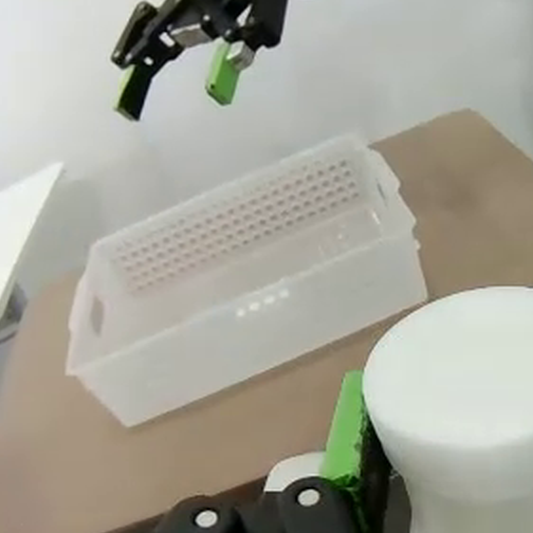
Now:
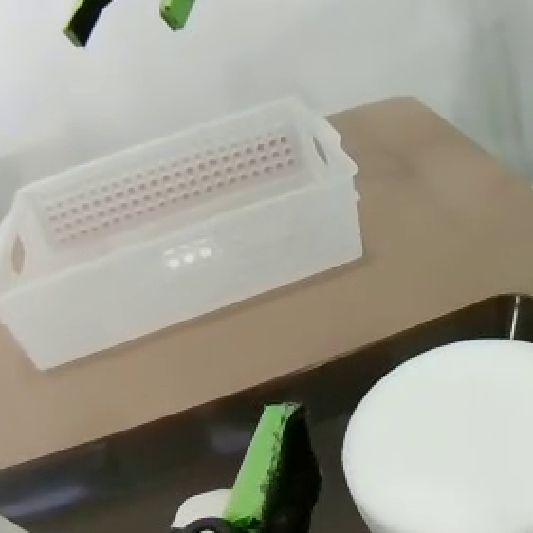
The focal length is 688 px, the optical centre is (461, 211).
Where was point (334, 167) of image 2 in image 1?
[394, 218]
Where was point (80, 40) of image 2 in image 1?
[133, 114]
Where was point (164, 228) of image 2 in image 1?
[237, 270]
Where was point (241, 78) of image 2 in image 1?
[308, 83]
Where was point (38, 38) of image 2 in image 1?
[102, 63]
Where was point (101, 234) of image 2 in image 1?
[178, 278]
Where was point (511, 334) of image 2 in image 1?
out of view
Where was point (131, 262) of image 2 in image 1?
[205, 326]
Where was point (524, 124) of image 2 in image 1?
out of view
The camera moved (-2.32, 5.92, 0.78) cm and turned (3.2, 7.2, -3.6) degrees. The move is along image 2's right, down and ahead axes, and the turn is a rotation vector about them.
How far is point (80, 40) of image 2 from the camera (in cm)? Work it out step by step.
In image 1: (133, 114)
Lens distortion: too large to triangulate
Depth by eye: about 43.3 cm
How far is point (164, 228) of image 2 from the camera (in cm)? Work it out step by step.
In image 1: (237, 270)
Lens distortion: too large to triangulate
Depth by eye: about 59.2 cm
